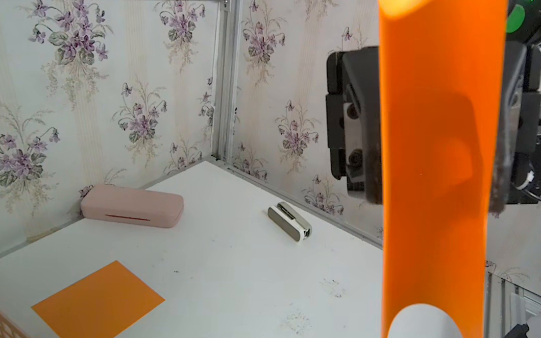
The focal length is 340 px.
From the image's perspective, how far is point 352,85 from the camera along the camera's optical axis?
151mm

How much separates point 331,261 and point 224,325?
0.780ft

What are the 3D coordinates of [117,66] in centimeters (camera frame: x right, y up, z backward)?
(-27.0, 17.6, -71.2)

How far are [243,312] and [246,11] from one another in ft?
2.080

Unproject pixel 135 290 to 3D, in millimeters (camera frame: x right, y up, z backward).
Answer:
(-202, -178, -588)

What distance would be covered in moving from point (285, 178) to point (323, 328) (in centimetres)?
45.7

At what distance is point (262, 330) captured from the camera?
0.540 m

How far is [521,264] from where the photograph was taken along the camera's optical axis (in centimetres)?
64.8

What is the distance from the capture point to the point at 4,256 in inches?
24.61

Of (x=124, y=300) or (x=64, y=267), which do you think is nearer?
(x=124, y=300)

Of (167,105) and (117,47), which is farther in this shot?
(167,105)

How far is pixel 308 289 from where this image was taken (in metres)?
0.613

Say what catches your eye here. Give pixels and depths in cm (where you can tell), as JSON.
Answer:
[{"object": "paper", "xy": [437, 139]}, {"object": "pink case", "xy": [132, 207], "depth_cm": 71.3}]

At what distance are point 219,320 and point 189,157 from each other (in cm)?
47.8

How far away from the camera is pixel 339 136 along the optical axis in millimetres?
175

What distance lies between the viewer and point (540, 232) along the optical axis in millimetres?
609

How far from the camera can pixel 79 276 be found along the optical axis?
1.972 ft
